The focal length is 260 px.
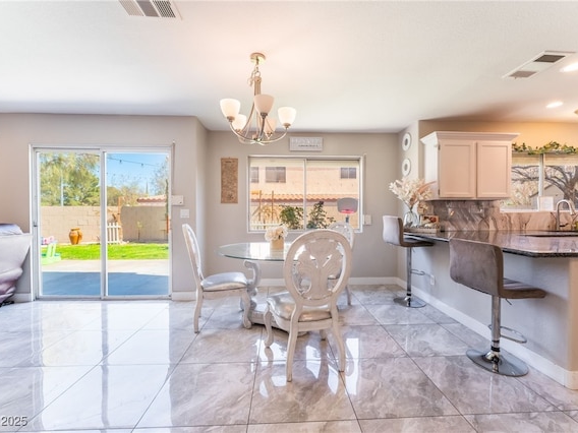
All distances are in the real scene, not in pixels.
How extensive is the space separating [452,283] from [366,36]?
265 cm

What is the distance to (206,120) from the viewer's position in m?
3.72

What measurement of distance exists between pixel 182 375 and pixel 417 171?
3584 mm

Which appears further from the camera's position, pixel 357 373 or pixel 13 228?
pixel 13 228

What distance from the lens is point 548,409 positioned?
153cm

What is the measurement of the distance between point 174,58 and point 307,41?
43.9 inches

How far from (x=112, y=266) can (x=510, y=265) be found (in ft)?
15.2

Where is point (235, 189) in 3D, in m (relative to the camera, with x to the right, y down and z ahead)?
(-0.84, -0.43, 4.22)

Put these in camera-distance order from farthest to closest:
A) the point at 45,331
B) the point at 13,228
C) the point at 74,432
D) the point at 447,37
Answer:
the point at 13,228, the point at 45,331, the point at 447,37, the point at 74,432

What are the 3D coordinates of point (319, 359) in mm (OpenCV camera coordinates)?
(247, 1153, 2115)

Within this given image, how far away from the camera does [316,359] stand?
211 cm

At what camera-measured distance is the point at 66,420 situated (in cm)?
154

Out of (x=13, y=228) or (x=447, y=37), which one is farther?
(x=13, y=228)

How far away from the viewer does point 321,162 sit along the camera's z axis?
4335 mm

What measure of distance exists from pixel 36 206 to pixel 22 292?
115 cm

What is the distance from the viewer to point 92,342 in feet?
8.07

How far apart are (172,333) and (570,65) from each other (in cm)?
435

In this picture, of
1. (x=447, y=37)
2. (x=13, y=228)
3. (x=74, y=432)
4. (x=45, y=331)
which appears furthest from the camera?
(x=13, y=228)

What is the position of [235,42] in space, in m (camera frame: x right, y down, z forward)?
(-0.39, -1.29, 1.95)

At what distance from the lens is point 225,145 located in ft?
13.8

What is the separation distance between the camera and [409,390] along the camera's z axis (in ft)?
5.64

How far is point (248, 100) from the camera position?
2.97 m

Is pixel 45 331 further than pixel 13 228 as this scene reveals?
No
